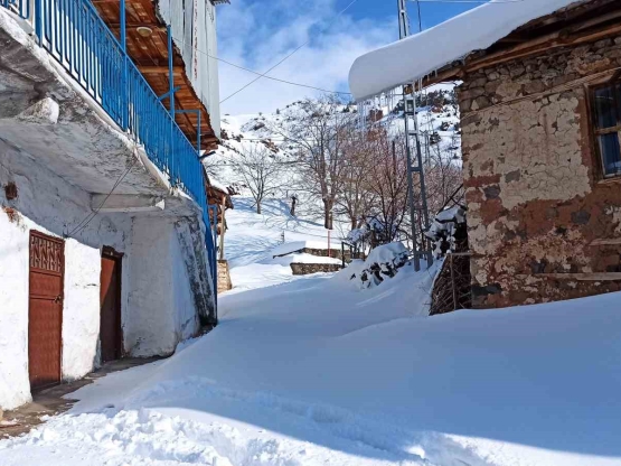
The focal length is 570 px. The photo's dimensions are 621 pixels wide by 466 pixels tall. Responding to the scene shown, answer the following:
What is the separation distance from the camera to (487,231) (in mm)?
6808

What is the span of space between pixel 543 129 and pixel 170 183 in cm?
484

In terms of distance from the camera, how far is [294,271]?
2541 centimetres

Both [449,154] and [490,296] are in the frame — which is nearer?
[490,296]

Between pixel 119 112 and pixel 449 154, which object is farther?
pixel 449 154

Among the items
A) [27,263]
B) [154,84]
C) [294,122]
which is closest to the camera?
[27,263]

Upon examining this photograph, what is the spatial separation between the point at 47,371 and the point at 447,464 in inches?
194

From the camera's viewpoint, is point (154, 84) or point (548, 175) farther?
point (154, 84)

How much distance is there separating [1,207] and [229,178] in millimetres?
44424

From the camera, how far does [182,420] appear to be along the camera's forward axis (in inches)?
173

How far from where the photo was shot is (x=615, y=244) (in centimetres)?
591

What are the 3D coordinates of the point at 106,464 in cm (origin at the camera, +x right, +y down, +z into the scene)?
(-132, 150, 365)

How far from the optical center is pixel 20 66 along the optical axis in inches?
152

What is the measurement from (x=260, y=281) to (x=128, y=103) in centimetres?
1720

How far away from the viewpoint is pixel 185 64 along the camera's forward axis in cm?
1014

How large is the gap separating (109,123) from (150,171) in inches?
58.3

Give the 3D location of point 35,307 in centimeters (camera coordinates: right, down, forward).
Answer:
(-310, 84, 631)

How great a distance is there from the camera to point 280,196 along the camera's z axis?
1875 inches

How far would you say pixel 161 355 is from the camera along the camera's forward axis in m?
9.36

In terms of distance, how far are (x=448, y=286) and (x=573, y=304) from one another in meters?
2.93

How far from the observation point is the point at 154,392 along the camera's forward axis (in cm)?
538

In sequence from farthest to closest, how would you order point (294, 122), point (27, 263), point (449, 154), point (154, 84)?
point (294, 122) > point (449, 154) > point (154, 84) > point (27, 263)

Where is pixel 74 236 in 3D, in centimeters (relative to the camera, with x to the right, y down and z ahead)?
(-311, 5, 740)
